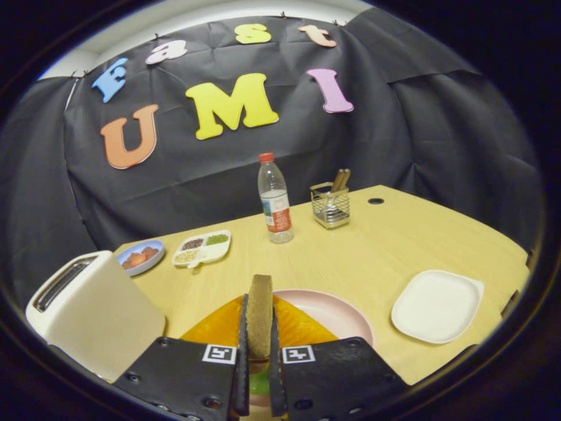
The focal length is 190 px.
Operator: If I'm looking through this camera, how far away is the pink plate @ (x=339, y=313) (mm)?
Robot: 201 mm
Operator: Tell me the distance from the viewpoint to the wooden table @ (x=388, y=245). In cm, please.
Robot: 34 cm
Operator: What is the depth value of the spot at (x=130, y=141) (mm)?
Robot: 562 mm
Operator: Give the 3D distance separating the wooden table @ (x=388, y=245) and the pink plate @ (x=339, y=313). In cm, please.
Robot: 22 cm
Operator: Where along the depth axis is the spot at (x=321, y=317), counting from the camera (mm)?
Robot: 202 mm
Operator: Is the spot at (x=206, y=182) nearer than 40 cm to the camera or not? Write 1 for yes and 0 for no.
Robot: 0
